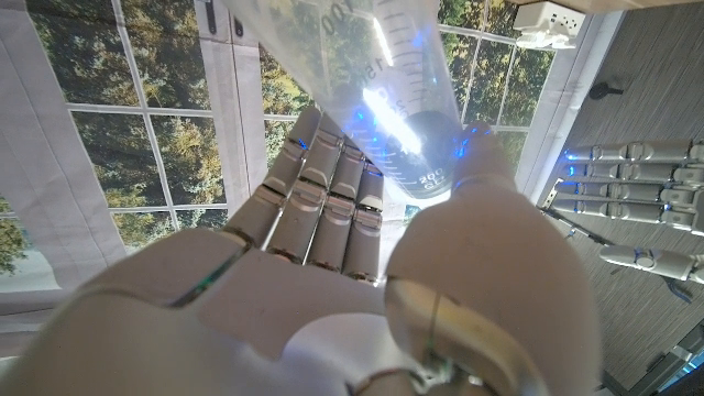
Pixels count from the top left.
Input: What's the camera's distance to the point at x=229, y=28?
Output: 44.8 cm.
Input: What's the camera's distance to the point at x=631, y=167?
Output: 26.6 cm.
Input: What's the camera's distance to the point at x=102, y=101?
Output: 44.8 cm.
